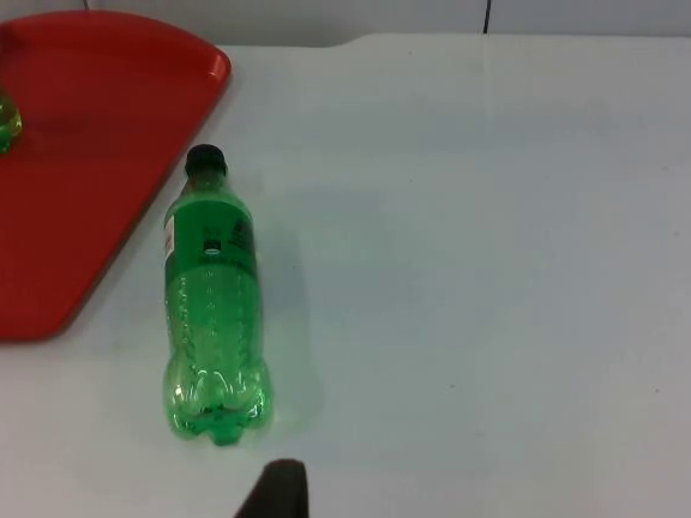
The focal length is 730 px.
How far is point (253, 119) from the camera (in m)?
0.644
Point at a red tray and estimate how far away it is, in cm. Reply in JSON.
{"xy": [113, 89], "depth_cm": 67.0}
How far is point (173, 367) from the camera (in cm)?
43.3
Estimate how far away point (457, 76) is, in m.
0.679
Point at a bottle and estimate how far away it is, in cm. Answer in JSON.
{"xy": [216, 374], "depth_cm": 42.2}
